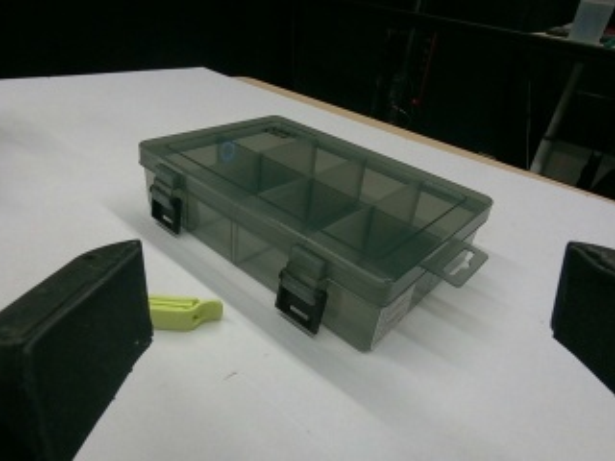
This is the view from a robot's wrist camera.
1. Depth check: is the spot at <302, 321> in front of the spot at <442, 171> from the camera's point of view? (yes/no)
Yes
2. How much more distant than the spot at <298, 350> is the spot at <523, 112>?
61.6 inches
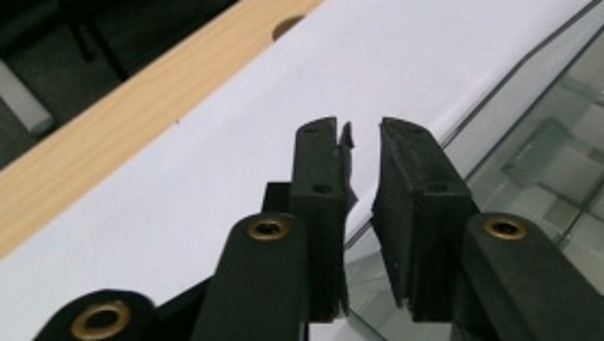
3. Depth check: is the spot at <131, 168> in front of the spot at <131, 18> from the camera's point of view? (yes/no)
Yes
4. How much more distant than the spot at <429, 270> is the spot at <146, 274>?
8.3 inches
